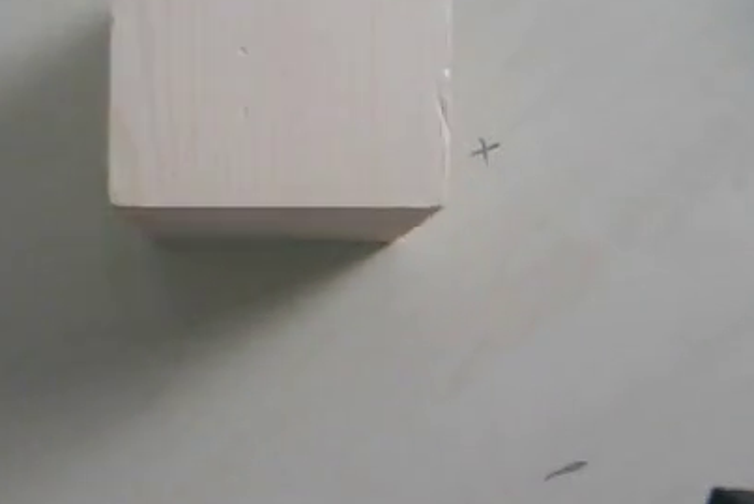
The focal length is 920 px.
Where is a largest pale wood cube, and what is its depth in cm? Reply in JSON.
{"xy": [283, 62], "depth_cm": 21.9}
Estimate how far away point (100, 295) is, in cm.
28.9
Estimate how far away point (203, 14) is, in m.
0.218
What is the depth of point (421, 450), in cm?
29.5
